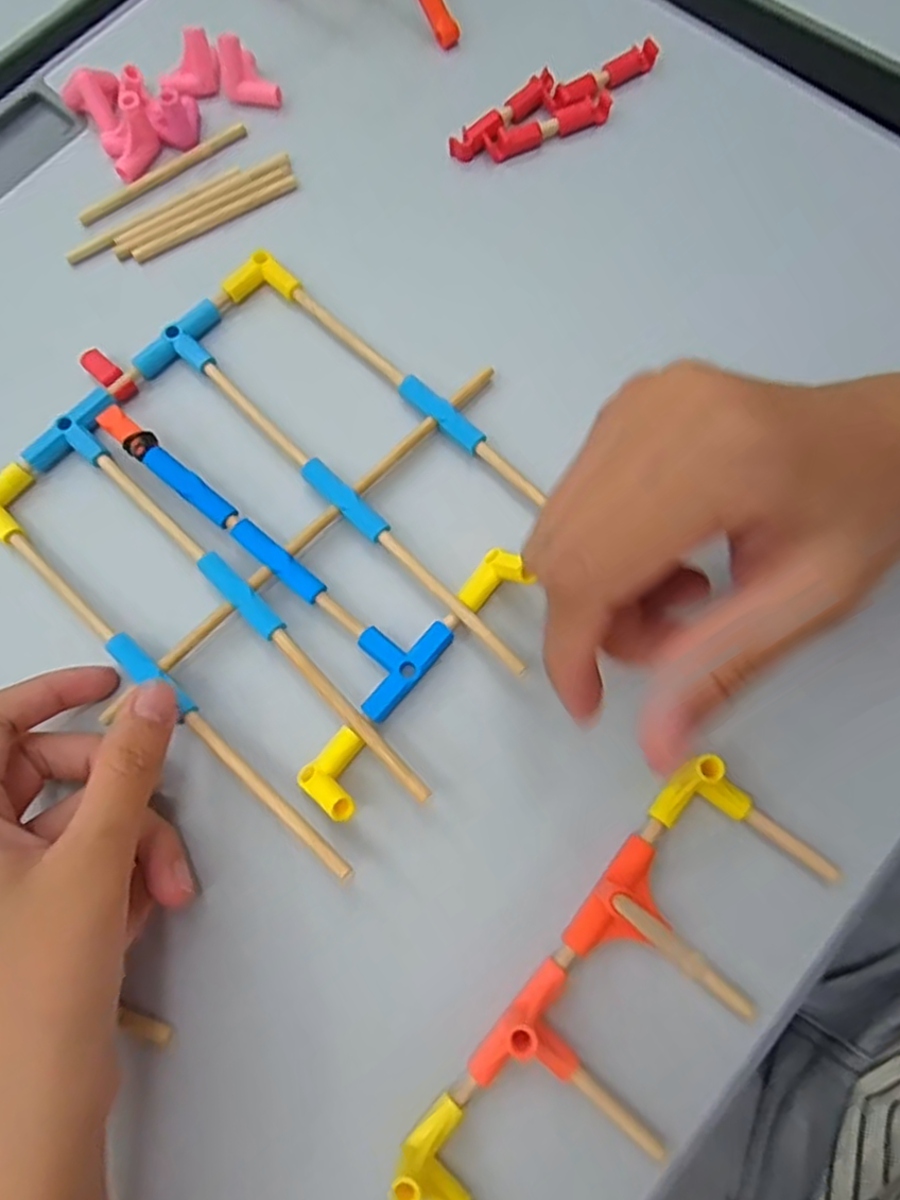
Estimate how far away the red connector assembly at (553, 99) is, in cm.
31.6
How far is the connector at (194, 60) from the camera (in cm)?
32.0
